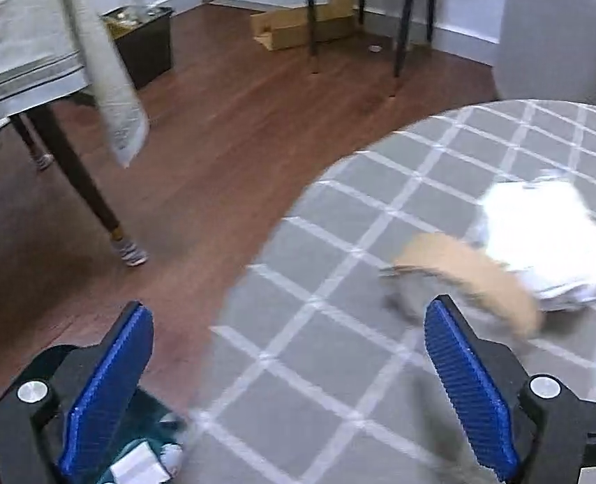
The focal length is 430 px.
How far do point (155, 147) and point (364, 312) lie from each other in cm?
109.2

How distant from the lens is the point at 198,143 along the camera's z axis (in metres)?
1.14

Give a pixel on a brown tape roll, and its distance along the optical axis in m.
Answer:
(470,275), 0.136 m

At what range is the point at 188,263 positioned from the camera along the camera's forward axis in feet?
2.82

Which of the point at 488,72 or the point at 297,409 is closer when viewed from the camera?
the point at 297,409

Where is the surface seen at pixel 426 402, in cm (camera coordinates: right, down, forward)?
(4.6, 5.9, 14.3)

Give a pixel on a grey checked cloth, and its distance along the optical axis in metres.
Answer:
(359,414), 0.142 metres

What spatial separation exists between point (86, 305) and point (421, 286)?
31.16 inches

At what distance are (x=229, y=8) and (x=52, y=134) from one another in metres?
1.71

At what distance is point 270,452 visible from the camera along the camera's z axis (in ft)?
0.44

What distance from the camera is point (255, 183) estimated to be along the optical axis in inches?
39.95

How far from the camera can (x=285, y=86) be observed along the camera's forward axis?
134.3 cm

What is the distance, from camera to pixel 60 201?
99.3 cm

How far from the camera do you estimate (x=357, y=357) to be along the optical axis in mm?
157

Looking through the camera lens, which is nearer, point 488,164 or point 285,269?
point 285,269

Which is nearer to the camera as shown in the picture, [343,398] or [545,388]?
[545,388]

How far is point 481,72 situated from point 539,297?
5.034 feet

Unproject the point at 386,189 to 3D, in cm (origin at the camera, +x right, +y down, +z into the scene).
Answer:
(4.6, -2.7, 21.8)

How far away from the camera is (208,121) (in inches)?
47.93
